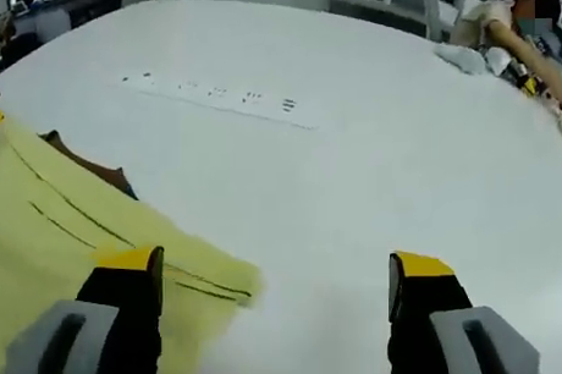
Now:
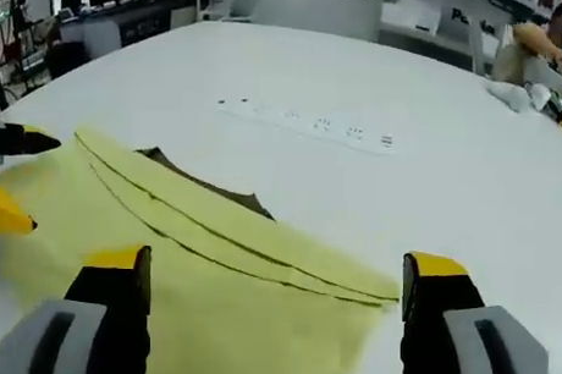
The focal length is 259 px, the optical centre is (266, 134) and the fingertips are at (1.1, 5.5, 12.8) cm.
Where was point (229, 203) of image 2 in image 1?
[98, 181]
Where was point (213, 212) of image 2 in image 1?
[82, 190]
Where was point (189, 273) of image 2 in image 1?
[59, 253]
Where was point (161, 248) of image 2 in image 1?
[41, 228]
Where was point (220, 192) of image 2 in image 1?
[93, 169]
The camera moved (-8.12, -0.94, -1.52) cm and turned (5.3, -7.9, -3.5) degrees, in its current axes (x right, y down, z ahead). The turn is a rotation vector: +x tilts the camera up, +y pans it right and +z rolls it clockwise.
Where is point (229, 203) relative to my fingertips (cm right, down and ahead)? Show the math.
Same point in image 1: (98, 181)
Lens distortion: too large to triangulate
Depth ≈ 19.4 cm
Right of the camera ≈ -2.9 cm
Down from the camera ≈ 5.3 cm
Offset = (right, down, depth) - fingertips = (-2.9, 5.3, 19.4) - (1.1, 5.5, 12.8) = (-4.0, -0.2, 6.6) cm
Is that point where the fingertips would close? no
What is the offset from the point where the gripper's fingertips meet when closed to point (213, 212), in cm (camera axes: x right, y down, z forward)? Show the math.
Same point in image 1: (82, 190)
Lens distortion: too large to triangulate
Depth ≈ 18.6 cm
Right of the camera ≈ -4.0 cm
Down from the camera ≈ 5.8 cm
Offset = (right, down, depth) - fingertips = (-4.0, 5.8, 18.6) - (1.1, 5.5, 12.8) = (-5.1, 0.3, 5.8) cm
Is that point where the fingertips would close? no
